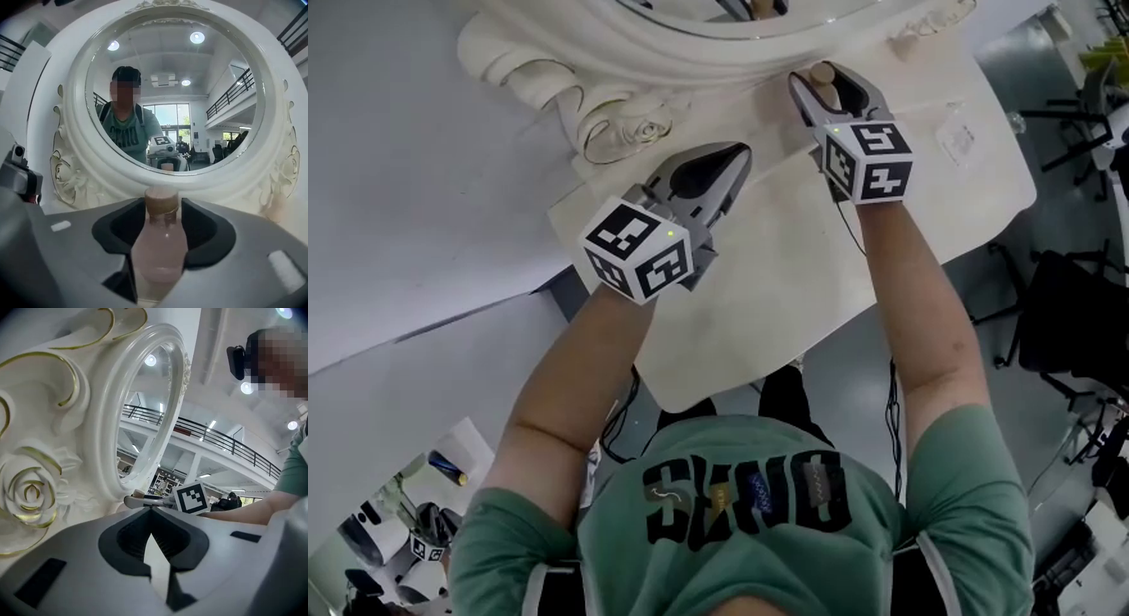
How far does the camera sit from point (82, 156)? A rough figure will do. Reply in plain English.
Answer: By my estimate, point (82, 156) is 13 centimetres from the camera.
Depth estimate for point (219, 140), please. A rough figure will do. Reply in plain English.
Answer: Measured from the camera, point (219, 140) is 431 centimetres away.
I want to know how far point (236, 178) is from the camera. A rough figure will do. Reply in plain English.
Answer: Along the camera's viewing axis, point (236, 178) is 11 centimetres out.
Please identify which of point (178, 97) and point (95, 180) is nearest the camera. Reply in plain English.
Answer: Of point (178, 97) and point (95, 180), the shallower in depth is point (95, 180).
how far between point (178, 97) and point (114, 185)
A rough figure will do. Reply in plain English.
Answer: The direct distance between point (178, 97) and point (114, 185) works out to 562 centimetres.
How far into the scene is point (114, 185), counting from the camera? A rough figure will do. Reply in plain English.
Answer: The distance from the camera to point (114, 185) is 12 centimetres.
